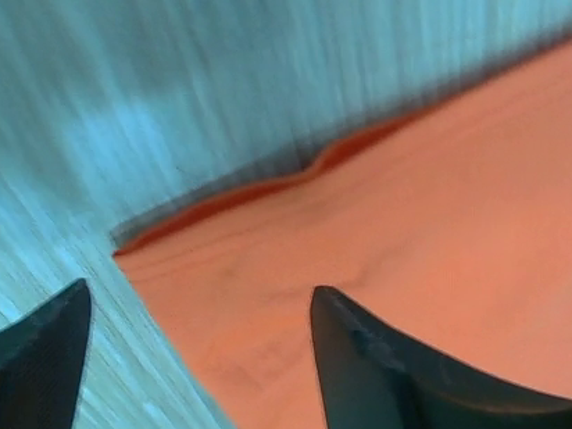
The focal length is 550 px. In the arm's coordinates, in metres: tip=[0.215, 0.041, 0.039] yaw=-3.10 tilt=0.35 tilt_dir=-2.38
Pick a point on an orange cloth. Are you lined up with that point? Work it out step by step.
Orange cloth: pixel (490, 224)
Going straight down, the gripper lands at: (179, 230)
Error right in the image: about 0.124 m
Error up in the image: about -0.020 m
Image right, in the arm's axes = (cos(yaw), sin(yaw)) = (cos(-3.10), sin(-3.10)) = (-0.999, -0.042)
Image up, in the arm's axes = (-sin(yaw), cos(yaw)) = (0.042, -0.999)
Move = error right * image right + error up * image up = 0.124 * (-0.999, -0.042) + (-0.020) * (0.042, -0.999) = (-0.125, 0.015) m
Target = tip + move = (0.215, 0.041) + (-0.125, 0.015) = (0.090, 0.056) m
Length of the move = sqrt((-0.125)^2 + 0.015^2) = 0.126 m
Lined up (within 0.02 m)? 0.126 >= 0.02, so no
